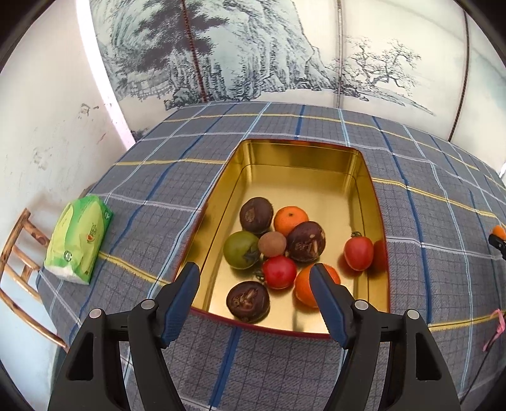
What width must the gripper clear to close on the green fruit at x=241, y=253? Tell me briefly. Something like 3.3 centimetres.
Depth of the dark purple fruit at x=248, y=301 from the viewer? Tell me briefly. Close to 15.2 centimetres.
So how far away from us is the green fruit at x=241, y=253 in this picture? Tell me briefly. 17.5 centimetres.
